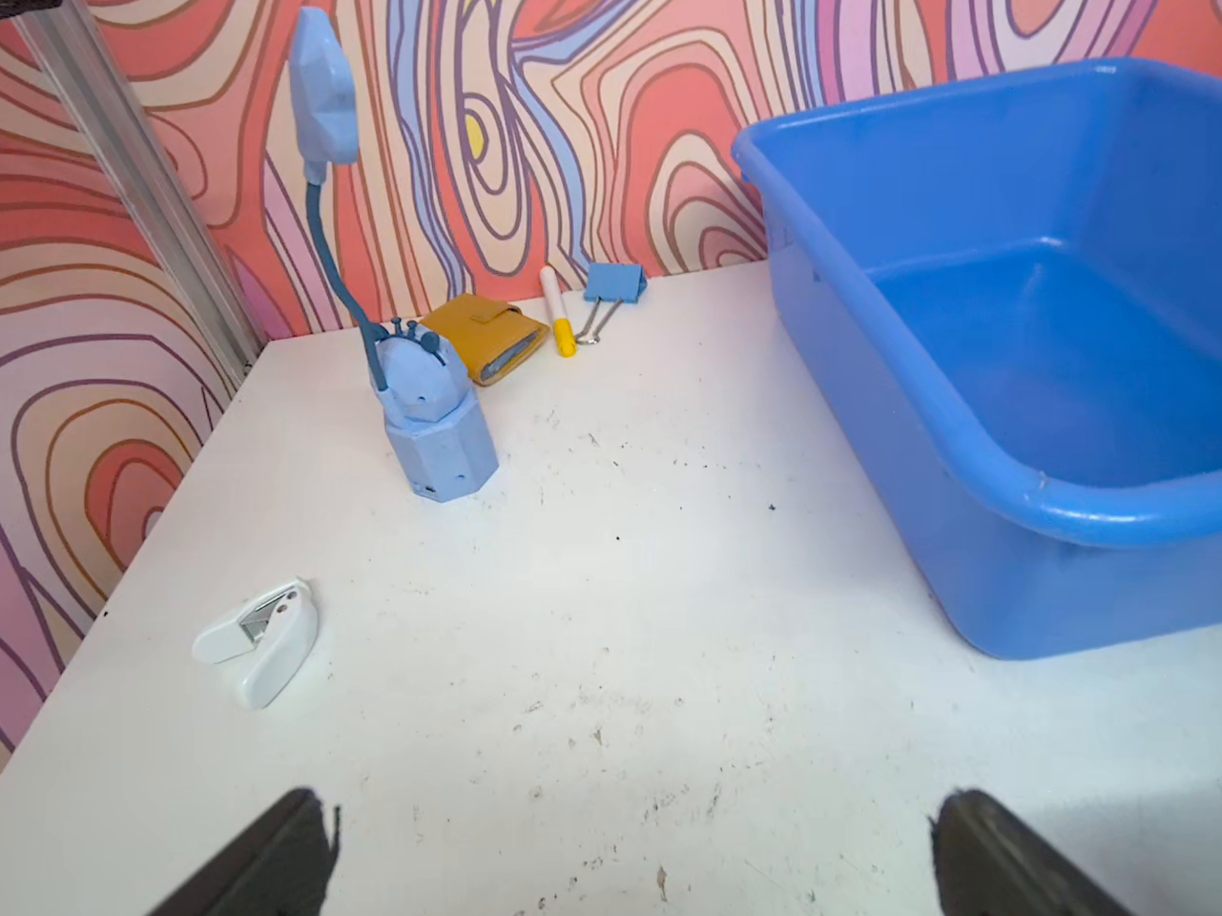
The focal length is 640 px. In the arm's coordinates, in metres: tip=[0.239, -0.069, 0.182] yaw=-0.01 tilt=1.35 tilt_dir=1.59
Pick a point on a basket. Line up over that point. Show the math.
Basket: at (1195, 508)
Spot straight below the gripper: below the image
Offset right in the image ≈ 0.158 m
Offset up in the image ≈ 0.092 m
Image right, in the arm's axes = (cos(yaw), sin(yaw)) = (cos(-0.01), sin(-0.01)) = (1.000, -0.010)
Image up, in the arm's axes = (-sin(yaw), cos(yaw)) = (0.010, 1.000)
Move = offset right × image right + offset up × image up = 0.158 × (1.000, -0.010) + 0.092 × (0.010, 1.000) = (0.159, 0.090) m
New position = tip + move = (0.239, -0.069) + (0.159, 0.090) = (0.398, 0.021) m
Length of the move = √(0.159² + 0.090²) = 0.183 m
Lined up before moving (within 0.02 m)? 0.183 ≥ 0.02, so no
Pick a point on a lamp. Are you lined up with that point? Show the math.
Lamp: at (441, 428)
Spot straight below the gripper: below the image
Offset right in the image ≈ -0.128 m
Offset up in the image ≈ 0.266 m
Image right, in the arm's axes = (cos(yaw), sin(yaw)) = (cos(-0.01), sin(-0.01)) = (1.000, -0.010)
Image up, in the arm's axes = (-sin(yaw), cos(yaw)) = (0.010, 1.000)
Move = offset right × image right + offset up × image up = -0.128 × (1.000, -0.010) + 0.266 × (0.010, 1.000) = (-0.125, 0.267) m
New position = tip + move = (0.239, -0.069) + (-0.125, 0.267) = (0.114, 0.198) m
Length of the move = √((-0.125)² + 0.267²) = 0.295 m
Lined up (within 0.02 m)? 0.295 ≥ 0.02, so no
